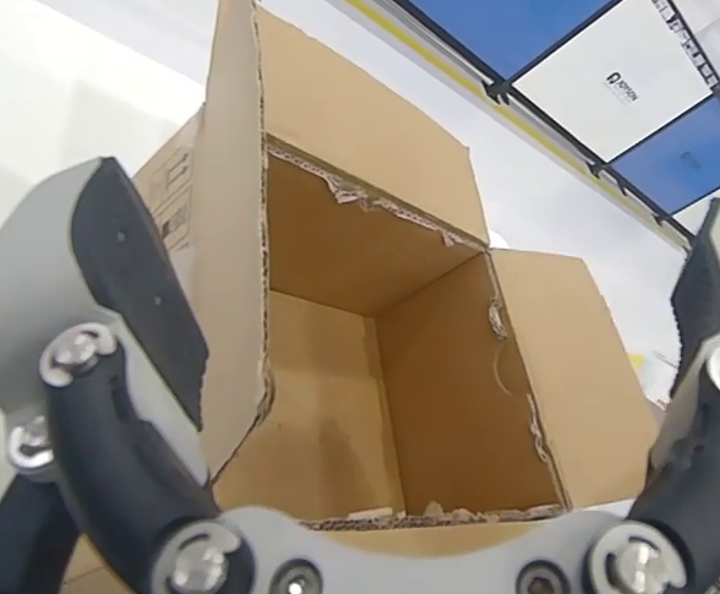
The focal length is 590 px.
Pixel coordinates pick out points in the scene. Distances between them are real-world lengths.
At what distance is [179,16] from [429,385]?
152.7 centimetres

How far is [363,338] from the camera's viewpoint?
0.611 metres

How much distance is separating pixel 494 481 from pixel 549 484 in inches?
1.93

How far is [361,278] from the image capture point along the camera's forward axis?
1.845 ft

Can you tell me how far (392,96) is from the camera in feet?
1.718

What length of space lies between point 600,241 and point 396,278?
337.4 cm

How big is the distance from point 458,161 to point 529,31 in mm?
2833

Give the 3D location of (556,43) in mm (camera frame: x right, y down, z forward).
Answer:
(1117, -1428, 3058)

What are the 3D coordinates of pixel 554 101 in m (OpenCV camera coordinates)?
(1.226, -1.222, 3.467)

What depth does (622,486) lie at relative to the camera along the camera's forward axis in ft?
1.608

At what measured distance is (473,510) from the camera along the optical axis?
502mm

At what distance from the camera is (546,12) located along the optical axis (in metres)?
2.859

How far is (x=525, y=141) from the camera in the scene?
11.118 ft

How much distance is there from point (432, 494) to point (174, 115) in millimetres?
420

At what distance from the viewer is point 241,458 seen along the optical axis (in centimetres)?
46.6

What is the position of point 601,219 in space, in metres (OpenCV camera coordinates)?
(1.631, -0.502, 3.803)

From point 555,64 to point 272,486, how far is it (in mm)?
3348

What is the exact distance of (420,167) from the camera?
51.8 cm

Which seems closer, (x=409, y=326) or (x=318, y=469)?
(x=318, y=469)
